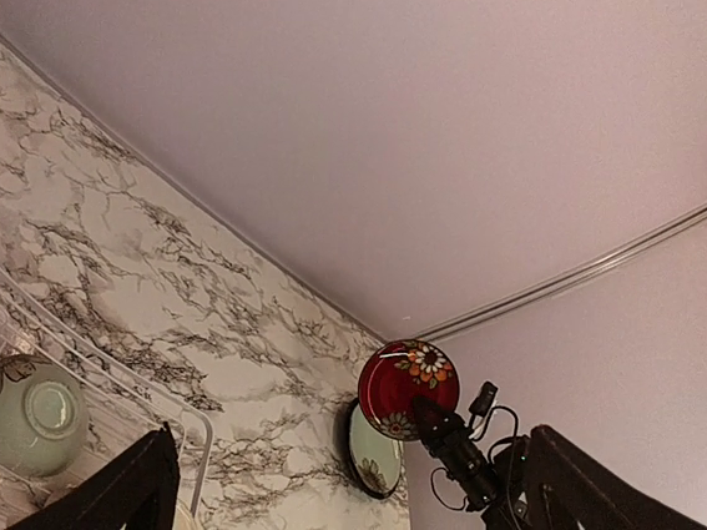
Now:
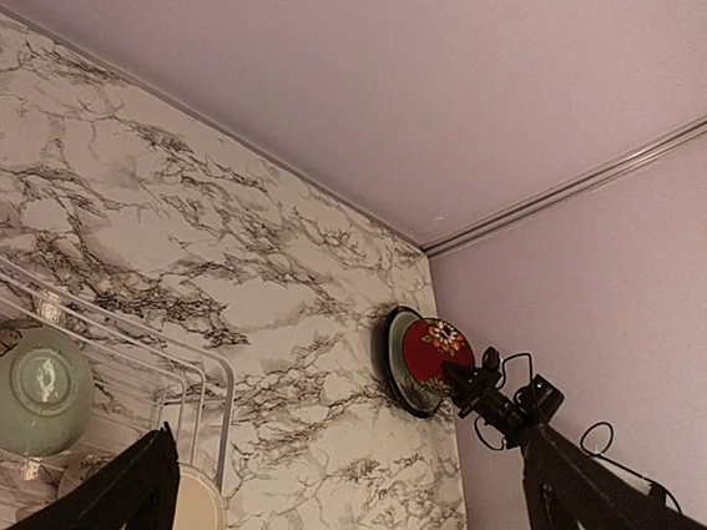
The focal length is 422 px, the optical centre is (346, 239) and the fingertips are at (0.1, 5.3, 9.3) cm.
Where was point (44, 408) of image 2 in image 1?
[48, 432]
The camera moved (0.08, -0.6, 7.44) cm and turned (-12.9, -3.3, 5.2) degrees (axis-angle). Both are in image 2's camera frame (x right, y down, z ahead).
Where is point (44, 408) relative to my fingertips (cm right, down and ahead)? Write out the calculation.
In image 1: (48, 432)
Lens distortion: large, but it has little effect on this depth
Corrected for the turn = (48, 432) rotated by (12.9, 3.3, -5.2) degrees = (116, 343)
Parallax in x = 116 - 44 = 72 px
Pixels from centre = 116 - 346 = -230 px
Depth = (focal length · move right - pixels from centre · move ahead) / parallax = (422 · 0.08 - (-230) · 7.44) / 72 = (33.76 - (-1711.2)) / 72 = 1744.96 / 72 = 24.2 cm
Right of the camera ≈ -22.6 cm
Down from the camera ≈ 12.7 cm
From the fingertips = (right, down, depth) - fingertips = (-22.6, 12.7, 24.2) - (0.1, 5.3, 9.3) = (-22.7, 7.4, 14.9) cm
Is that point where the fingertips would close? no
